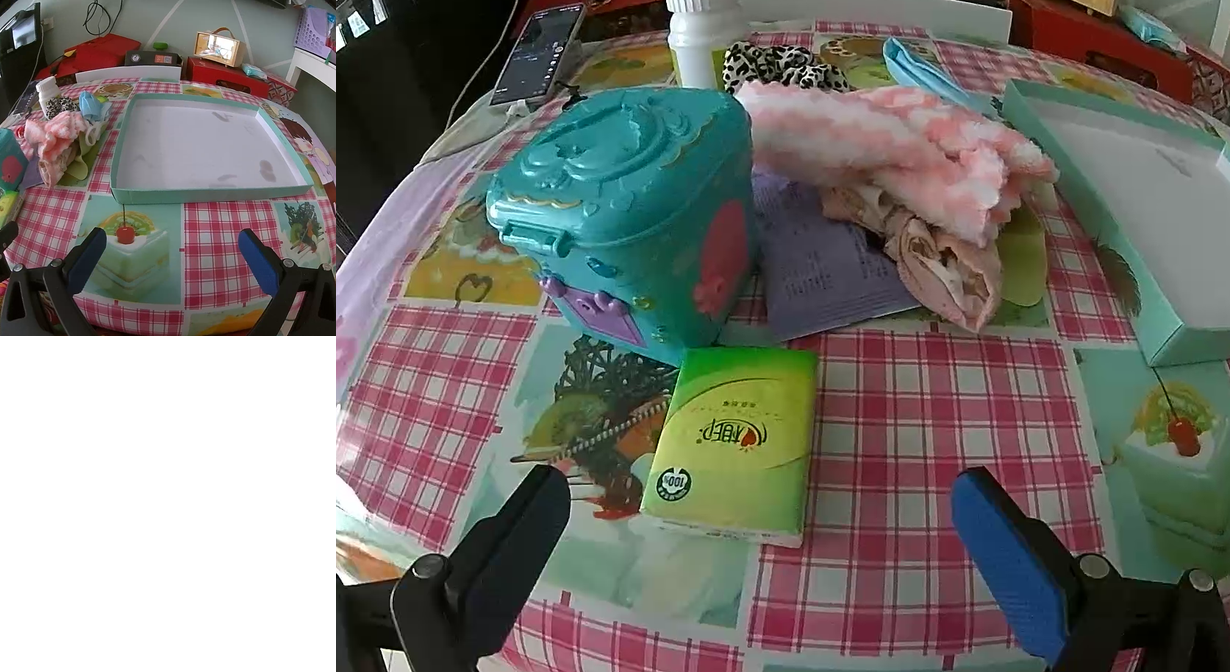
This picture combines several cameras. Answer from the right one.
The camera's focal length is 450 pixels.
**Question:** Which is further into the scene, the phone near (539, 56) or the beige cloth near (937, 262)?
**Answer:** The phone.

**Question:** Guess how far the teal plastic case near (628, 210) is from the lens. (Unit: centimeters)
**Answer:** 11.3 cm.

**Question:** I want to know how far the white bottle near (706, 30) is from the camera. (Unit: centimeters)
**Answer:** 24.8 cm.

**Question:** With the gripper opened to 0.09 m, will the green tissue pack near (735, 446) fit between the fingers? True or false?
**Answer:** True.

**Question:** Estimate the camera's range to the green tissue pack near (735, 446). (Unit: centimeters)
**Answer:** 13.4 cm.

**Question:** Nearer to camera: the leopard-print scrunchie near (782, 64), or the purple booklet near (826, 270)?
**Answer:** The purple booklet.

